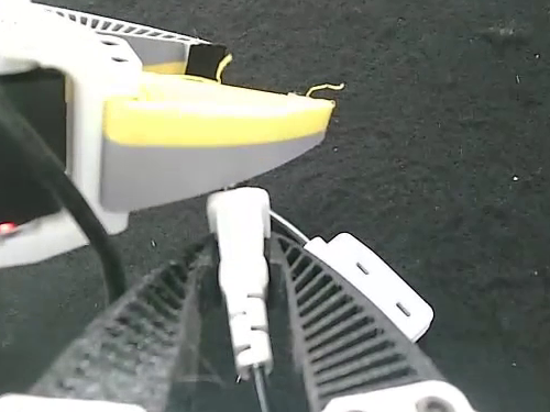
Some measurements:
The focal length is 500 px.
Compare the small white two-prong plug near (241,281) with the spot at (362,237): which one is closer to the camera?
the small white two-prong plug near (241,281)
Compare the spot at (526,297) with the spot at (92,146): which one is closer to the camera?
the spot at (92,146)
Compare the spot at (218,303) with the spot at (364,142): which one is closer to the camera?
the spot at (218,303)
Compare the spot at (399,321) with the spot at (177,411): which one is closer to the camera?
the spot at (177,411)
